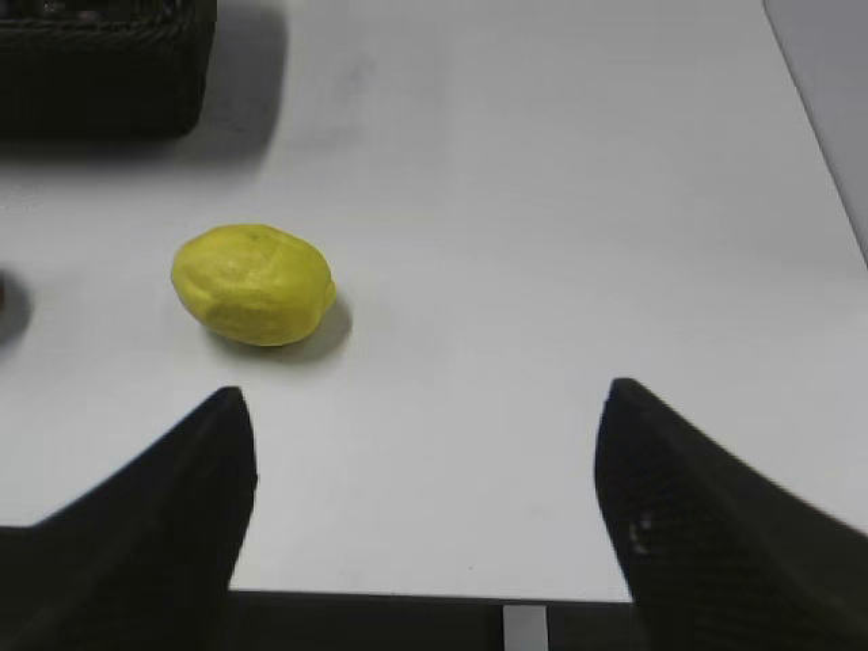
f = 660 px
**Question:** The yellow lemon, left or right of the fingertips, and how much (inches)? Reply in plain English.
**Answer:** In the left-right direction, the yellow lemon is displaced from the claw by 3.4 inches left.

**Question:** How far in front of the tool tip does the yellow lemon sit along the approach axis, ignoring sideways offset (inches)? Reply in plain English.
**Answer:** To be level with the yellow lemon, the gripper must still advance 8.7 inches.

